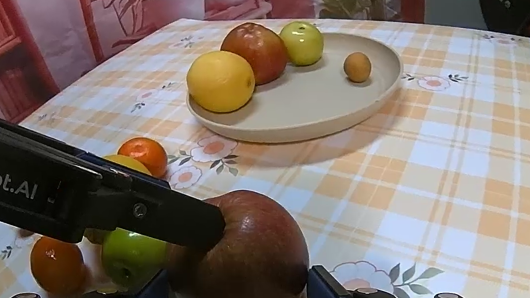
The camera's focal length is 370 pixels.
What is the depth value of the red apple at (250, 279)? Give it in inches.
5.1 in

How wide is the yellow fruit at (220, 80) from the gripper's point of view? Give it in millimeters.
60 mm

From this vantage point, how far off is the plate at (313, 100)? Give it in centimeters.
31.1 cm

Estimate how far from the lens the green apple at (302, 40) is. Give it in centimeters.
34.6 cm

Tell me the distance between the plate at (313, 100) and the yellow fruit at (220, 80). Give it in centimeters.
8.3 cm

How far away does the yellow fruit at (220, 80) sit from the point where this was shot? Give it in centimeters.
30.1 cm

